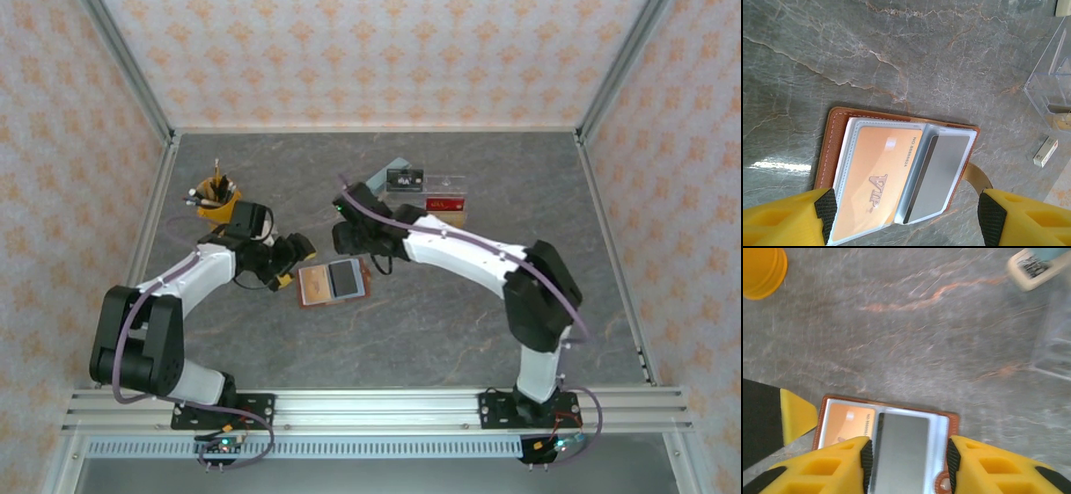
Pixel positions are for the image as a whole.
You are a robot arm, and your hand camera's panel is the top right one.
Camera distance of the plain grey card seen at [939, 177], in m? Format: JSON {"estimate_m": 0.188}
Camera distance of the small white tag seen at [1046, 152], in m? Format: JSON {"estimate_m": 0.372}
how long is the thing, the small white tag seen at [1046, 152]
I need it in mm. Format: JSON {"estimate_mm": 58}
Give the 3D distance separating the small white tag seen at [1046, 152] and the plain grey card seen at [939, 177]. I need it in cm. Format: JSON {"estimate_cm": 29.5}
